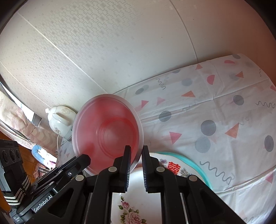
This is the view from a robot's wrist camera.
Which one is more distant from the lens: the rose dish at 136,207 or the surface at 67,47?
surface at 67,47
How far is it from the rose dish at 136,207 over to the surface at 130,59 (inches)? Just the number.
16.1
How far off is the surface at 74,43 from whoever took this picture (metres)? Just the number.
0.268
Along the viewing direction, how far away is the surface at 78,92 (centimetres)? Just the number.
44.7
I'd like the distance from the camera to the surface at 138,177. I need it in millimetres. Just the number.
164
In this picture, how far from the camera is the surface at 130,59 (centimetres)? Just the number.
34.0
